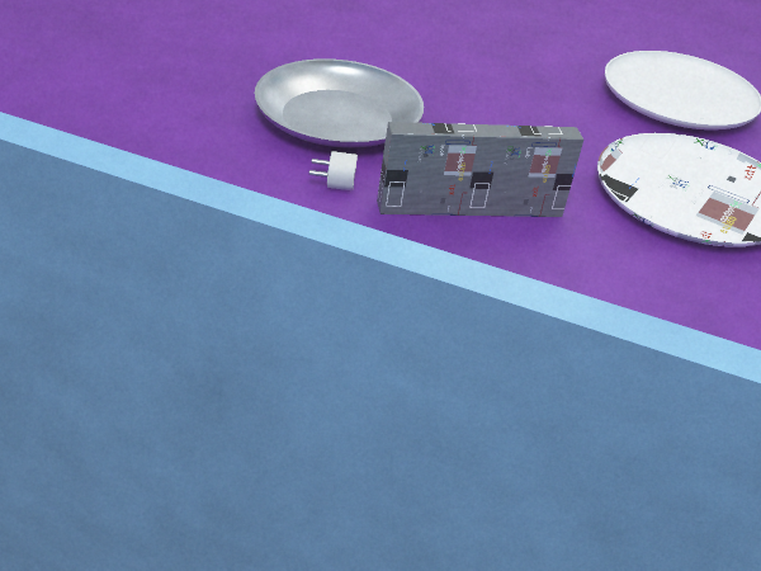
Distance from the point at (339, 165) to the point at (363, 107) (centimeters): 15.1
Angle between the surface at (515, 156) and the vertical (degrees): 0
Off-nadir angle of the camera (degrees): 52
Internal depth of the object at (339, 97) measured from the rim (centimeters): 2.0
